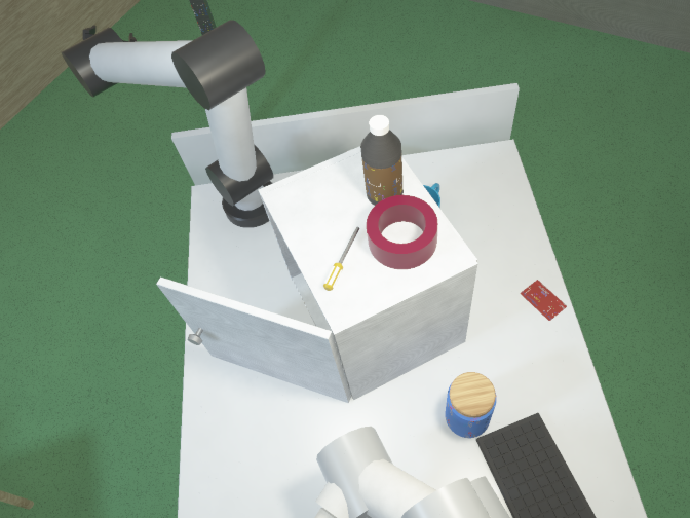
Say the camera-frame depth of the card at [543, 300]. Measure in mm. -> 1227 mm.
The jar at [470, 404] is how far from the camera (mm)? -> 996 mm.
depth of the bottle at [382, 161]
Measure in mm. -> 918 mm.
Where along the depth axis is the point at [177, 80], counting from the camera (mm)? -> 1036 mm.
